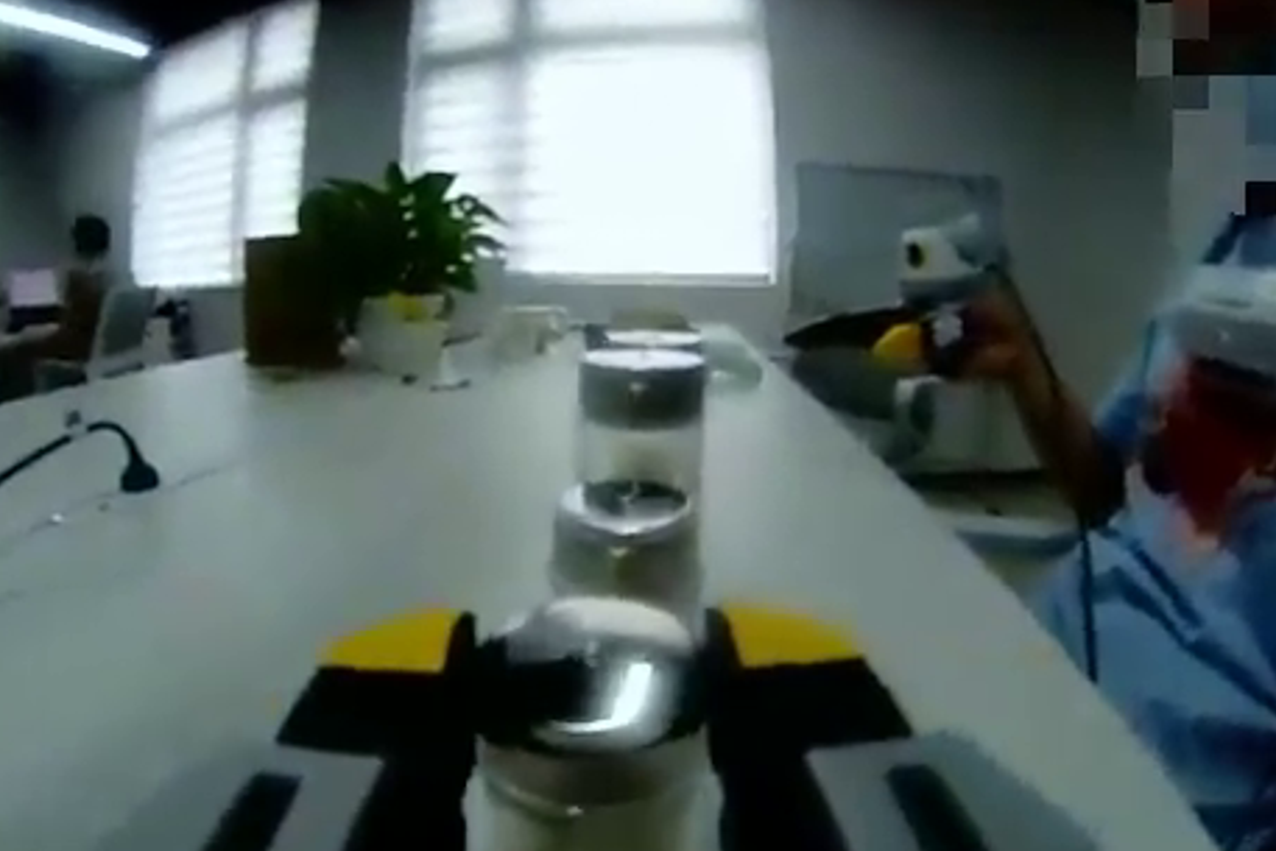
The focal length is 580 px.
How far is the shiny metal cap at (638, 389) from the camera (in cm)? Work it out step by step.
Real span: about 5.1 cm
Endpoints: (582, 389), (705, 389)
Span in the image = 705 - 582 = 123 px
Depth = focal length * real span / span in the image = 580 * 5.1 / 123 = 24.0 cm
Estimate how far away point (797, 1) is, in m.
2.194
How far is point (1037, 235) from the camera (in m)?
2.055
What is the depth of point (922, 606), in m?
0.238
